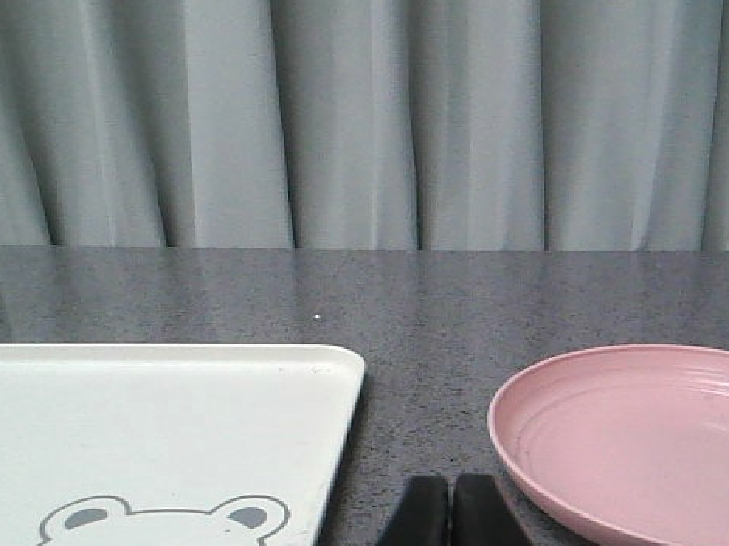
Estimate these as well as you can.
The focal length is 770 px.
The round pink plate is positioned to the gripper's right.
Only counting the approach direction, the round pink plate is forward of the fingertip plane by 221 mm.
